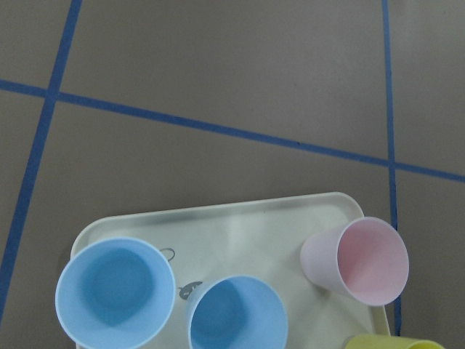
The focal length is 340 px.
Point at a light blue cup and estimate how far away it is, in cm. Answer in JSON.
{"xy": [115, 294], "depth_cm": 29.9}
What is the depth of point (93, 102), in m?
0.335
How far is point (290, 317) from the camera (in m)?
0.345
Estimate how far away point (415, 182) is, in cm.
43.8
